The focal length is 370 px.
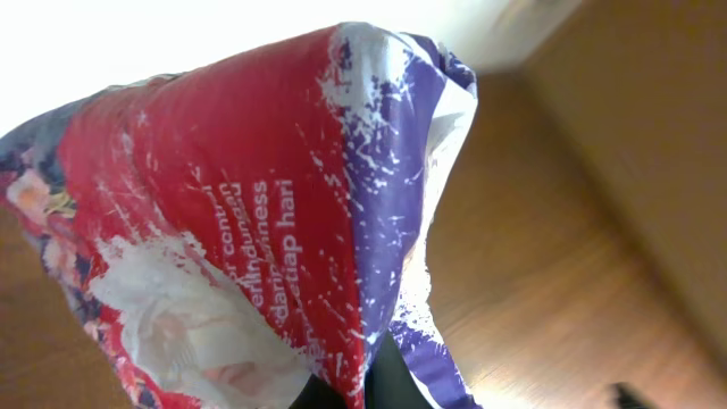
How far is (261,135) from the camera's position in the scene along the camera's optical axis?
0.068 meters

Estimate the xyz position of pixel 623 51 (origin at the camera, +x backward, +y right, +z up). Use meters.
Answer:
(-0.720, 0.509, 0.304)

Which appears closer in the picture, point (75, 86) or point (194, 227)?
point (194, 227)

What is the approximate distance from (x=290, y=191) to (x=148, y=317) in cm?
7.3

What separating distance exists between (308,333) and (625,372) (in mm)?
801

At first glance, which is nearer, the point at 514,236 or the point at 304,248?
the point at 304,248

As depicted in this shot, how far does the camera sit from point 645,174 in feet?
2.472

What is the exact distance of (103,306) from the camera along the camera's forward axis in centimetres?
11.4

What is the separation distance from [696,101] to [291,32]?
2.325 ft

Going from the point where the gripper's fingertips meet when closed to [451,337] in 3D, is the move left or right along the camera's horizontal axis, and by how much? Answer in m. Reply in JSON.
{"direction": "right", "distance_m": 0.130}

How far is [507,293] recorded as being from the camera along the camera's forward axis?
0.626 meters

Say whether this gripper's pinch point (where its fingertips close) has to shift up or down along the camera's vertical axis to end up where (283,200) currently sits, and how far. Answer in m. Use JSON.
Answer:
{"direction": "up", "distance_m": 0.035}

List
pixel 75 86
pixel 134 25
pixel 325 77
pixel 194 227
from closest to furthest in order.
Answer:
pixel 325 77 → pixel 194 227 → pixel 134 25 → pixel 75 86

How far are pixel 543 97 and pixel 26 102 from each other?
942 mm

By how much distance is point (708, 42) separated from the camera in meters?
0.615

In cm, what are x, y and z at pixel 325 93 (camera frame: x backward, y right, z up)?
(-6.1, -0.7, 1.9)

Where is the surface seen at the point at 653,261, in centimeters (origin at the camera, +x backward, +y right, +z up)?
(-79.6, 63.0, -12.3)

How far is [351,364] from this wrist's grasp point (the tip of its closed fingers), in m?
0.027

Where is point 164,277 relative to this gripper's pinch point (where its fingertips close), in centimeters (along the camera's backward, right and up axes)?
(-0.5, -5.4, 1.4)

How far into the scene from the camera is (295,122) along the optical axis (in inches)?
2.54

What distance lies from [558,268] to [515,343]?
7.82 inches

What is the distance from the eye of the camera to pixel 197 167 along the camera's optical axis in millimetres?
78

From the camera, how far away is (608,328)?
2.244 ft

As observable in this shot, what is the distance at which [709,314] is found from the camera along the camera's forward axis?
2.431ft

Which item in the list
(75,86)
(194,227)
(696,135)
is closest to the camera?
(194,227)

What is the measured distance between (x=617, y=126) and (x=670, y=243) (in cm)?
26.7
